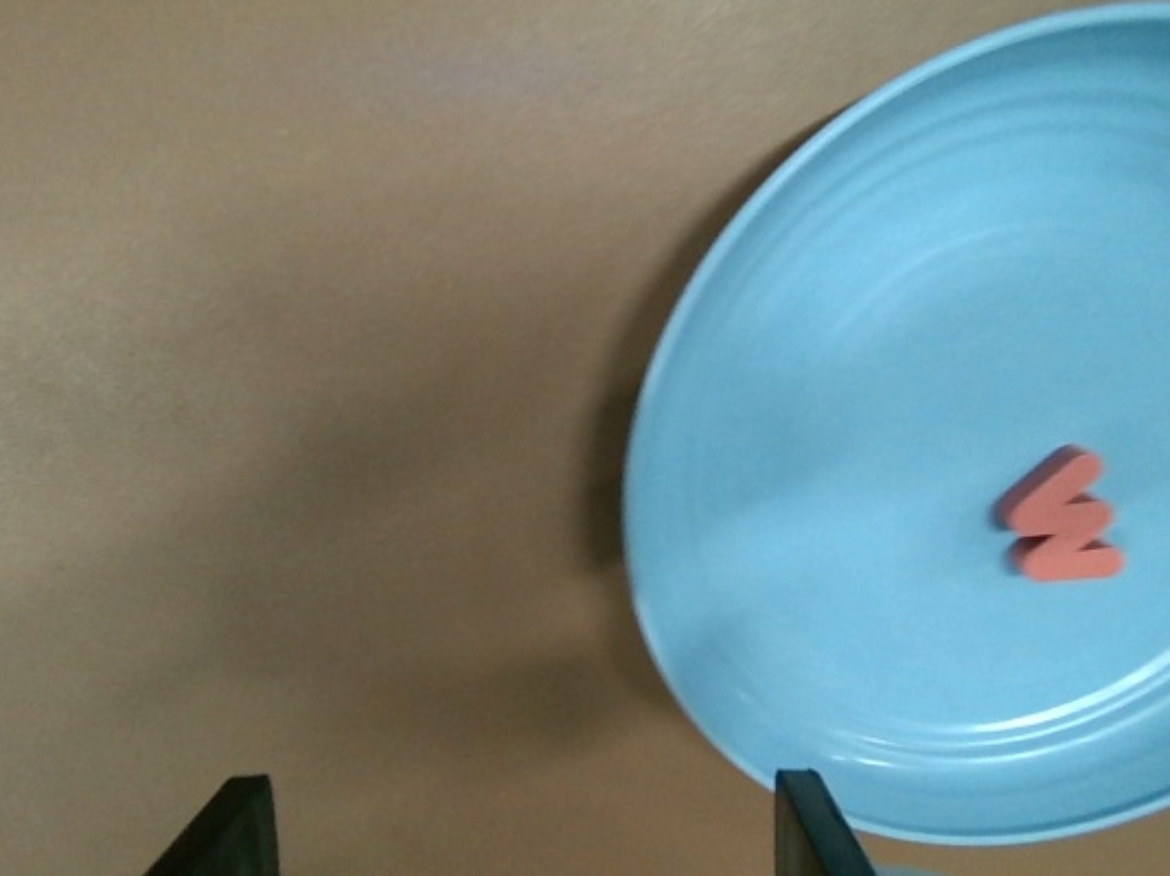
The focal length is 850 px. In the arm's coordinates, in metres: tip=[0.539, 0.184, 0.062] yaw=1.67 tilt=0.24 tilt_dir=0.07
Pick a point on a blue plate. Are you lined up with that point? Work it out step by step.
Blue plate: at (973, 417)
Where the gripper would land: (540, 617)
Gap right in the picture ≈ 0.106 m
Gap up in the picture ≈ 0.055 m
Picture right, in the arm's axes = (cos(yaw), sin(yaw)) = (cos(1.67), sin(1.67)) = (-0.099, 0.995)
Picture up, in the arm's axes = (-sin(yaw), cos(yaw)) = (-0.995, -0.099)
Move = gap right × picture right + gap up × picture up = 0.106 × (-0.099, 0.995) + 0.055 × (-0.995, -0.099) = (-0.065, 0.100) m
Goal = tip + move = (0.539, 0.184) + (-0.065, 0.100) = (0.474, 0.284) m
Distance to move = √((-0.065)² + 0.100²) = 0.119 m
Lined up (within 0.02 m)? 0.119 ≥ 0.02, so no
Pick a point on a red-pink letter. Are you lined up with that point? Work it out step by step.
Red-pink letter: at (1061, 517)
Where the gripper would land: (540, 617)
Gap right in the picture ≈ 0.129 m
Gap up in the picture ≈ 0.030 m
Picture right, in the arm's axes = (cos(yaw), sin(yaw)) = (cos(1.67), sin(1.67)) = (-0.099, 0.995)
Picture up, in the arm's axes = (-sin(yaw), cos(yaw)) = (-0.995, -0.099)
Move = gap right × picture right + gap up × picture up = 0.129 × (-0.099, 0.995) + 0.030 × (-0.995, -0.099) = (-0.043, 0.125) m
Goal = tip + move = (0.539, 0.184) + (-0.043, 0.125) = (0.496, 0.309) m
Distance to move = √((-0.043)² + 0.125²) = 0.132 m
Lined up (within 0.02 m)? 0.132 ≥ 0.02, so no
